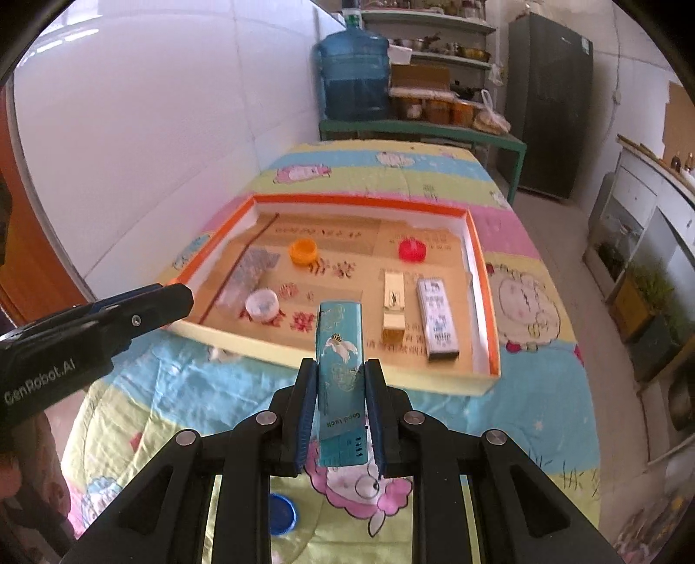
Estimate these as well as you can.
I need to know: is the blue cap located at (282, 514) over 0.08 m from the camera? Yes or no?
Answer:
Yes.
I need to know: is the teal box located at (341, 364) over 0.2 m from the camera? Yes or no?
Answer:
No.
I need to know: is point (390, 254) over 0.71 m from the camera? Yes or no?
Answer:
No.
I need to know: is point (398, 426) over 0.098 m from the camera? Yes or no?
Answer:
No.
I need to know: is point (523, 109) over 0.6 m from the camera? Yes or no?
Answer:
Yes.
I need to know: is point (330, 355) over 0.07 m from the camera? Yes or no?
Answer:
Yes.
